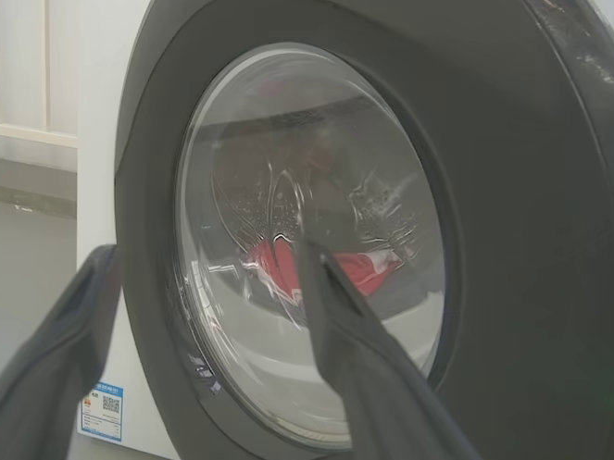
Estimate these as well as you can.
Relative to the camera, is the spot at <30, 57> nearer than the spot at <41, 180>? True or false? true
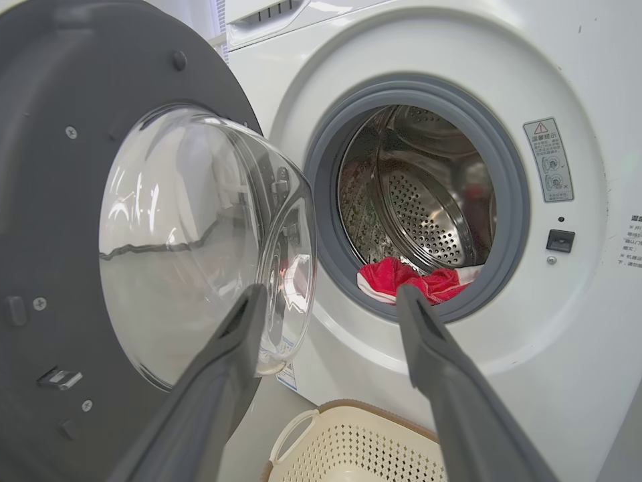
Relative to the camera, is the spot at <348, 24> nearer than the spot at <604, 178>? True or false? false
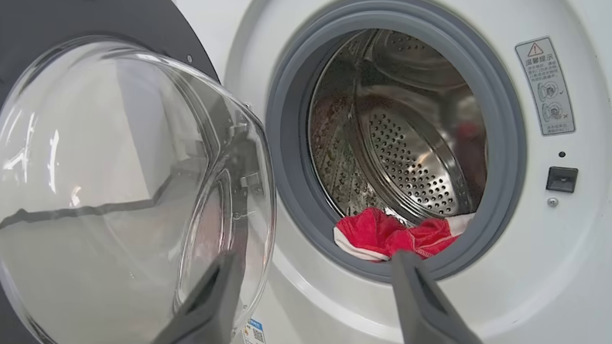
Relative to the camera, is the spot at <575, 203> nearer than the spot at <353, 152>? True or false? true
